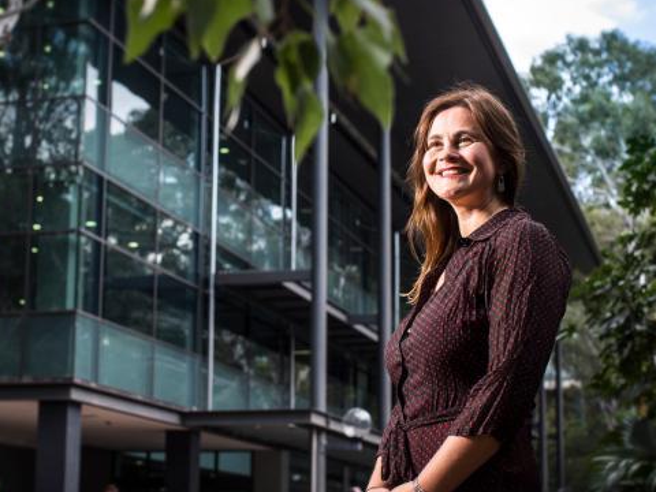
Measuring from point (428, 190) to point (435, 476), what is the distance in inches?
26.8

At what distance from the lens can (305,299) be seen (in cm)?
2664

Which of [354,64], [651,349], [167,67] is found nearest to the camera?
[354,64]

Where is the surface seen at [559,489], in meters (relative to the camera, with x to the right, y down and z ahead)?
(7.43, 7.84, 41.73)

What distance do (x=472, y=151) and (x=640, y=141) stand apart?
10966 mm

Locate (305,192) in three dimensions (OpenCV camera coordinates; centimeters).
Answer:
(-53, -126, 3013)

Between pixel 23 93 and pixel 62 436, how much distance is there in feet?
18.5

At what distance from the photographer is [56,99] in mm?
20678

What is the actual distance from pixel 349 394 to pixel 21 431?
9.61 metres

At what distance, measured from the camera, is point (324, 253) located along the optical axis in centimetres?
2286

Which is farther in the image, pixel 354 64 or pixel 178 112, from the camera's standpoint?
pixel 178 112

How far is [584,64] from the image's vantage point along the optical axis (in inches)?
2122

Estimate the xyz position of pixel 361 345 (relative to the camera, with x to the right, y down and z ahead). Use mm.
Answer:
(856, 2542, 33070)

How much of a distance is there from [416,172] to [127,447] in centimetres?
2805

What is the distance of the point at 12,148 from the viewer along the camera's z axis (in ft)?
68.2

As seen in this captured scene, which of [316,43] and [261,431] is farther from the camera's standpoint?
[261,431]

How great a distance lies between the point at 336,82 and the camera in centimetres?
137

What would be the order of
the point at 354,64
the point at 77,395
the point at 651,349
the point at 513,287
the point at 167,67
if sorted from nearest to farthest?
the point at 354,64 < the point at 513,287 < the point at 651,349 < the point at 77,395 < the point at 167,67

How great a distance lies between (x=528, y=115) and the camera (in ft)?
91.2

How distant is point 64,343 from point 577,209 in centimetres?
2058

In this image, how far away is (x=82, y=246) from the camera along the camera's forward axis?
20.2 metres

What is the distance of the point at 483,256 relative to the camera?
2.30m

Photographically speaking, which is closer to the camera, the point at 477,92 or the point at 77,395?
the point at 477,92
